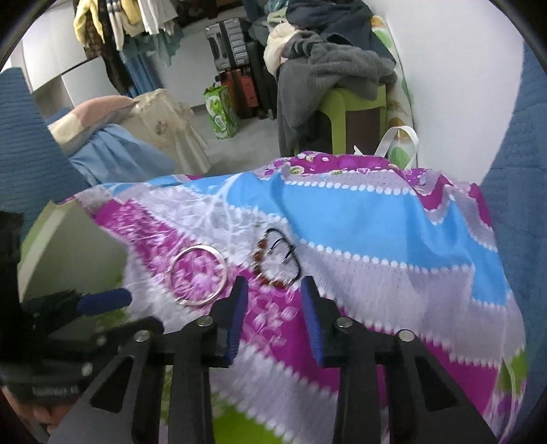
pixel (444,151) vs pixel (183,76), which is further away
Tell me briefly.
Probably pixel (183,76).
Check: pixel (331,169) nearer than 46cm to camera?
yes
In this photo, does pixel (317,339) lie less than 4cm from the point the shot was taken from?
no
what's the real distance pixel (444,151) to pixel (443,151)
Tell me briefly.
Just about 0.4cm.
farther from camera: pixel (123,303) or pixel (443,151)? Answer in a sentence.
Pixel (443,151) is further.
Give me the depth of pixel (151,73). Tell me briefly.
Around 155.7cm.
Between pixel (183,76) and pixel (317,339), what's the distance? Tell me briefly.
Close to 248.5cm.
